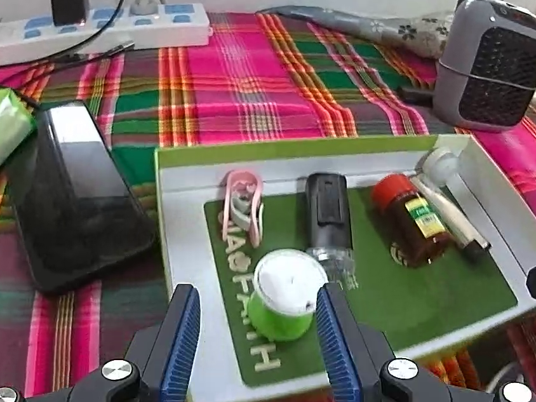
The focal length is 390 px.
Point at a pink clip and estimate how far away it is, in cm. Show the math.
Position in the image: (243, 190)
Edges: (223, 207), (262, 209)
Size in the image = sqrt((262 - 223)^2 + (209 - 207)^2) = 39 px
True size ≈ 2.3 cm
Distance = focal length * true size / size in the image = 390 * 2.3 / 39 = 23.0 cm
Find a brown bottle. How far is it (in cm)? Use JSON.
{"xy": [420, 233], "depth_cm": 20.6}
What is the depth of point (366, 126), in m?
0.320
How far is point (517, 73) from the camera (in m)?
0.297
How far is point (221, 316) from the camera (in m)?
0.189
